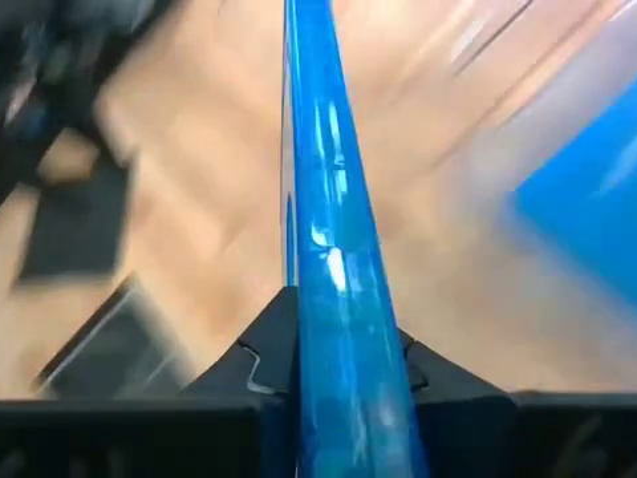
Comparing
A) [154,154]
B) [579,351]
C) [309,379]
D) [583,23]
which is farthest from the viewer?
[154,154]

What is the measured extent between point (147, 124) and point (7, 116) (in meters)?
0.20

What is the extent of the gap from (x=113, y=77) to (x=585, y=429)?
1.800ft

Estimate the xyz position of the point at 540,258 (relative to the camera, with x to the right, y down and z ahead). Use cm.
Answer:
(13.4, 1.2, 27.4)

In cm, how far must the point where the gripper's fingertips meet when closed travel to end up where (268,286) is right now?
22.0

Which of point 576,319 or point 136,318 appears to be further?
point 136,318

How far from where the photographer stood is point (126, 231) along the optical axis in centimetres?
39.0

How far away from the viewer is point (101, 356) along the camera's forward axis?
35.1cm

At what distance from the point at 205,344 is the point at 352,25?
0.30 metres

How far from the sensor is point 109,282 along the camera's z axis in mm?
376

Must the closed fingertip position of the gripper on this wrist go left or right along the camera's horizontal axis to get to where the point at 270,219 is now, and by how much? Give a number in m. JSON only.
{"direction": "left", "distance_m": 0.040}

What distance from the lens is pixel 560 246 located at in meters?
0.27

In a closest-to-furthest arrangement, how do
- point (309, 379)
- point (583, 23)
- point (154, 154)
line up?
point (309, 379) → point (583, 23) → point (154, 154)

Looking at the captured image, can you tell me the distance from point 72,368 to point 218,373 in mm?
367

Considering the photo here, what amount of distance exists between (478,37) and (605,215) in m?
0.17

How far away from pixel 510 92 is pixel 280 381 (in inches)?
12.47

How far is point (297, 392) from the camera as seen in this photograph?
0.07 metres

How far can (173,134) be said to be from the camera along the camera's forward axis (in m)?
0.41

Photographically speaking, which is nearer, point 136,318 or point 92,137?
point 92,137

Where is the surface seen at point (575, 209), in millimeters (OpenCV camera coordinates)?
(152, -18, 271)

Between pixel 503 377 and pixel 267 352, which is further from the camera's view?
pixel 503 377

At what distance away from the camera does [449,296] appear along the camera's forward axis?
0.28 metres

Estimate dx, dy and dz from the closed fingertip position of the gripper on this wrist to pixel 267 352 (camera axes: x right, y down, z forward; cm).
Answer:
(-0.9, 0.0, -3.9)

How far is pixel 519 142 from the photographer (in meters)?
0.30

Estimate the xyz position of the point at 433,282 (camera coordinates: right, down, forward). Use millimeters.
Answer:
(74, 28, 290)

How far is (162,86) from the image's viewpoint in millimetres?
444

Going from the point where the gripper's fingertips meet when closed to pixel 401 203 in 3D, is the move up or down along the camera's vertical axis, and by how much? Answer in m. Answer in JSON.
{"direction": "up", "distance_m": 0.044}
